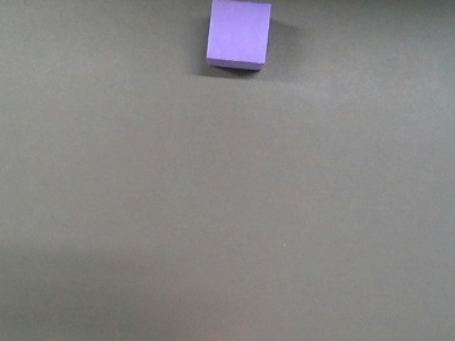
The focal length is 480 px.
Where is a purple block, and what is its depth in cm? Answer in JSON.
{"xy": [239, 29], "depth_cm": 48.6}
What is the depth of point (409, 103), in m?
0.541
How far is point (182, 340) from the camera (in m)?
0.600
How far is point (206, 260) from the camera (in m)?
0.583
